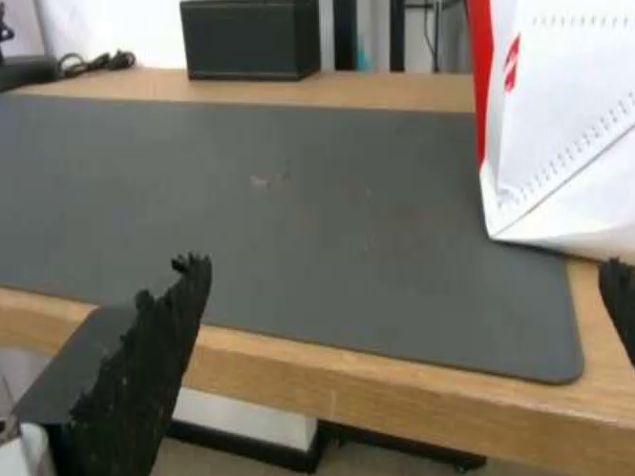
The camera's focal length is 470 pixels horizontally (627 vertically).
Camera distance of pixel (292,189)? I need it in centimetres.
37.4 cm
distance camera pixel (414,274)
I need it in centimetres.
25.1 cm
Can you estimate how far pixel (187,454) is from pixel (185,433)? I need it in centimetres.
4.4 cm
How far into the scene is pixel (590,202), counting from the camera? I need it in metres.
0.225 m
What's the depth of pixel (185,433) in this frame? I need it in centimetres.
134.0 cm
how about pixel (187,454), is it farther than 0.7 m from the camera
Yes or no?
yes
